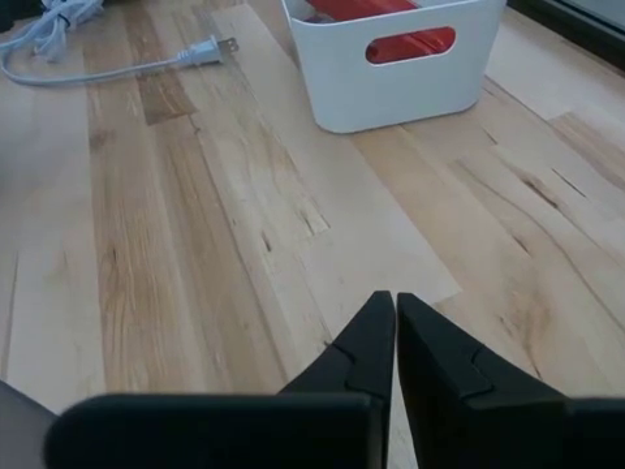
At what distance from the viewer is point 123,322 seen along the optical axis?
9.02 inches

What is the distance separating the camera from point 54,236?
0.913ft

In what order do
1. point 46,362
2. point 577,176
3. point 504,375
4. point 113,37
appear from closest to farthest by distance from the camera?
1. point 504,375
2. point 46,362
3. point 577,176
4. point 113,37

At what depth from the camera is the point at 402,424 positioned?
17.4 cm

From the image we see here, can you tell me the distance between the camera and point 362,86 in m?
0.275

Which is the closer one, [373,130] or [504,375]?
[504,375]

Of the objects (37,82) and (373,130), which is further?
(37,82)

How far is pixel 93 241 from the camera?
27.0 centimetres

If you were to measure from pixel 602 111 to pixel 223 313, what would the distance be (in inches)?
11.45

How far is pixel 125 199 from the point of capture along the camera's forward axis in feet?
0.957

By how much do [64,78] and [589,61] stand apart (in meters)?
0.455

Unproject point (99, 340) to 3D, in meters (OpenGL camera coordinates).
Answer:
(-0.105, -0.053, -0.223)

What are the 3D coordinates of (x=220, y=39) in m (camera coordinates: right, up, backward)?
(-0.088, 0.190, -0.429)

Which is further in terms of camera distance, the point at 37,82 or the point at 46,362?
the point at 37,82

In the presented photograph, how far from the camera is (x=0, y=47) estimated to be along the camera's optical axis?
1.497ft

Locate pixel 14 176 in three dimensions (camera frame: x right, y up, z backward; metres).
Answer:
(-0.209, 0.041, -0.323)

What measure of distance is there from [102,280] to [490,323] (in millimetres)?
209

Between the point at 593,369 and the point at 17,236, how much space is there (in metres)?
0.329

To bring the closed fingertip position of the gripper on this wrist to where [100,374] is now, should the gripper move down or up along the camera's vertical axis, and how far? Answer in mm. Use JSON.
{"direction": "down", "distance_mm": 47}

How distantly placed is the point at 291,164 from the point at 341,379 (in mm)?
241

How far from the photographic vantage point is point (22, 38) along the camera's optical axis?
0.433 meters

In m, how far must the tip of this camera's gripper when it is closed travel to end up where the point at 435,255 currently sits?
0.129

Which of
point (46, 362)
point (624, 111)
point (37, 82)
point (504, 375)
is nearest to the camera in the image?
point (504, 375)

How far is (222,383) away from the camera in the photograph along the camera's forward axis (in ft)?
0.651

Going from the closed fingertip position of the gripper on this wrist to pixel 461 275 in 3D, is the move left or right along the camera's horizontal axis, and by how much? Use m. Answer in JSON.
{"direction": "right", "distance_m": 0.057}

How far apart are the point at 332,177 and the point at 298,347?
4.67 inches

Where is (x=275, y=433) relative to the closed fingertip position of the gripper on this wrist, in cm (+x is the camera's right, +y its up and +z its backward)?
(-2.5, 0.3, 7.1)
